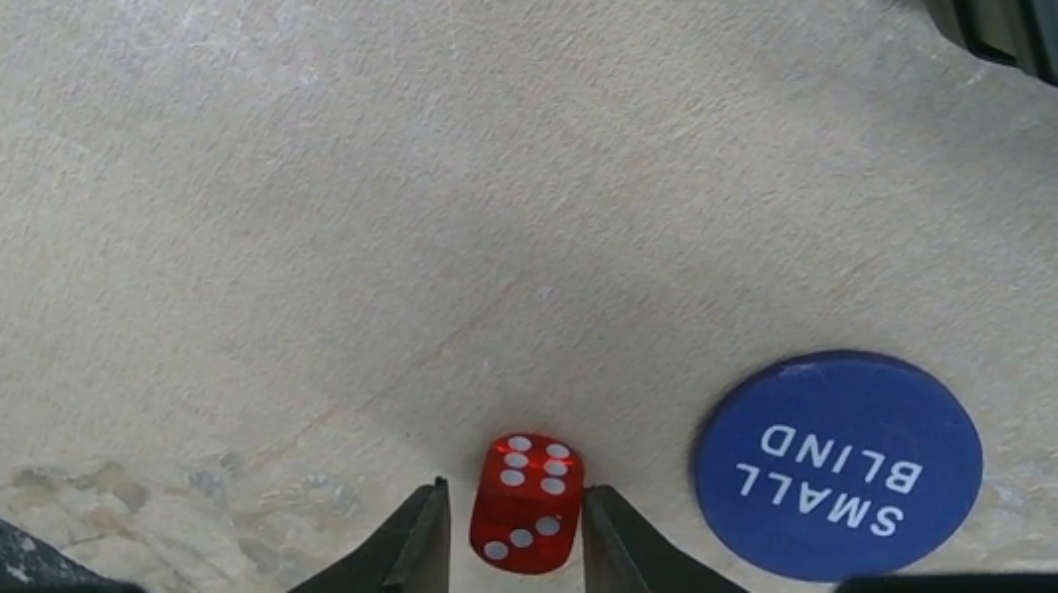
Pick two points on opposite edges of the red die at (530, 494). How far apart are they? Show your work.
True span ≈ 2.4 cm
Edge pixels: (513, 571), (544, 435)
Apparent span = √((544 − 513)² + (571 − 435)²) = 139 px
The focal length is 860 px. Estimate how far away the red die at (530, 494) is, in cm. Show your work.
Depth = focal length × true span / apparent span = 860 × 2.4 / 139 = 14.8 cm
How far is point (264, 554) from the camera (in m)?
0.18
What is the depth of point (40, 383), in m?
0.16
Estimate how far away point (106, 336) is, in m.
0.16
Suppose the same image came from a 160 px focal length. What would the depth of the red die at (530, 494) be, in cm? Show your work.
Depth = focal length × true span / apparent span = 160 × 2.4 / 139 = 2.8 cm
